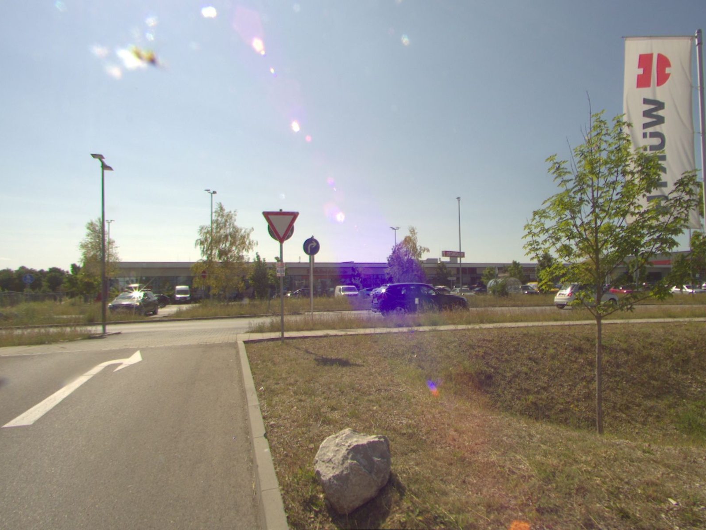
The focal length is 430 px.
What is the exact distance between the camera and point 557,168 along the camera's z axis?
284 inches

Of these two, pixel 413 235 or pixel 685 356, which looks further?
pixel 413 235

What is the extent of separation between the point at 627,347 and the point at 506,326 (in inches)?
140

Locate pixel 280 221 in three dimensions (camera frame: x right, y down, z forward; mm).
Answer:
(-1654, -956, 10131)

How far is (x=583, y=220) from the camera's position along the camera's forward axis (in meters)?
7.09

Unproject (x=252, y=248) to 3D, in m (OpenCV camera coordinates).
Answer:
(-8.19, -1.26, 36.02)

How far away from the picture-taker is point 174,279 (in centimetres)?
7589

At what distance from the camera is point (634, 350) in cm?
1045

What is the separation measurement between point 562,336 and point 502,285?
2810cm

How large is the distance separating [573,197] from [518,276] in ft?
210

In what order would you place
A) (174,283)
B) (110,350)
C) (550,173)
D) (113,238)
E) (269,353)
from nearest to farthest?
(550,173), (269,353), (110,350), (113,238), (174,283)

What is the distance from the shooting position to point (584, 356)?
9.93 m

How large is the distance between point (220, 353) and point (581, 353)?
8.29 m

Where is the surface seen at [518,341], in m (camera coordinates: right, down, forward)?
(4.09, 1.81, 10.42)

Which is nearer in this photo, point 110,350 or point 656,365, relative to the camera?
point 110,350

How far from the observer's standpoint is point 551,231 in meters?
7.59

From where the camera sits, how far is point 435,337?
34.4ft

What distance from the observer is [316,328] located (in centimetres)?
1387

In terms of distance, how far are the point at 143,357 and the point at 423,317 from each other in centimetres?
1025

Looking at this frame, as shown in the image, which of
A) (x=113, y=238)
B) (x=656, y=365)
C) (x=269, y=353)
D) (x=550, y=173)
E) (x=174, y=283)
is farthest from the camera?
(x=174, y=283)

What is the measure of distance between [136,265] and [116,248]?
38.9 meters

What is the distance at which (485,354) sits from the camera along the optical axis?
9.70 m

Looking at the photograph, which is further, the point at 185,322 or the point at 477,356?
the point at 185,322
